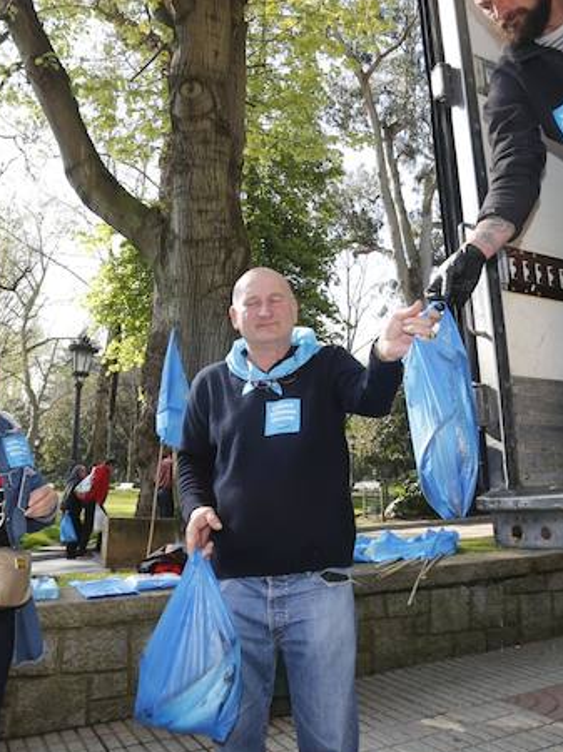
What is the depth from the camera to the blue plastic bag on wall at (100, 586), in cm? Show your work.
Opposite edges: (75, 591), (135, 584)
Real size across the view ≈ 36.4 cm
Size in pixels = √((135 − 75)² + (591 − 584)²) = 60 px
Focal length ≈ 720 px
Distance from the camera = focal length × real size ÷ size in pixels = 720 × 36.4 ÷ 60 = 436.8 cm
